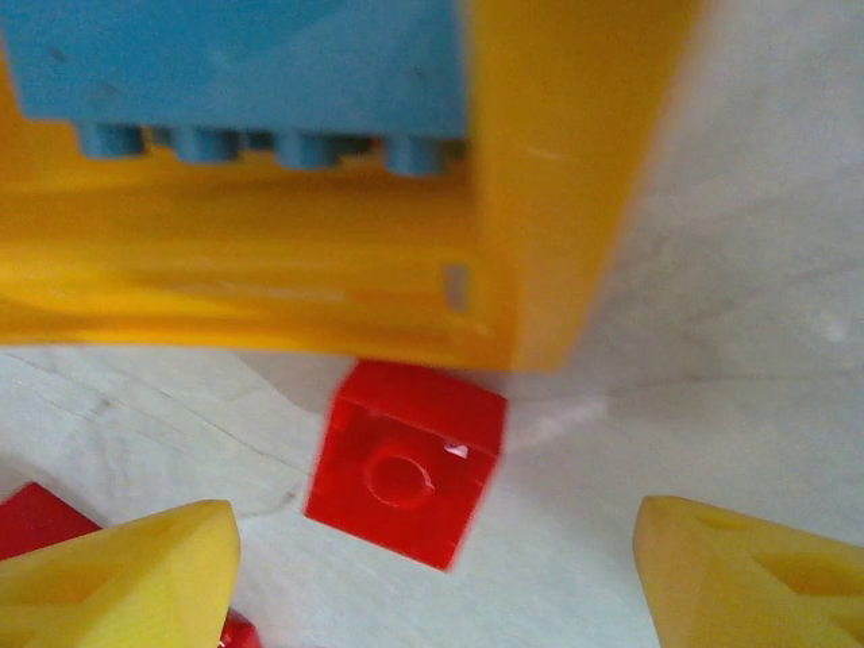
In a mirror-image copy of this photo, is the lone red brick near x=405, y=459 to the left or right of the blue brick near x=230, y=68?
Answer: left
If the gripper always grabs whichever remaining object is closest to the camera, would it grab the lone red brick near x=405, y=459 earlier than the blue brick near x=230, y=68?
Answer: no
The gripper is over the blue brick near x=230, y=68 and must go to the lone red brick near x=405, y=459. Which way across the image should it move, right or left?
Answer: right
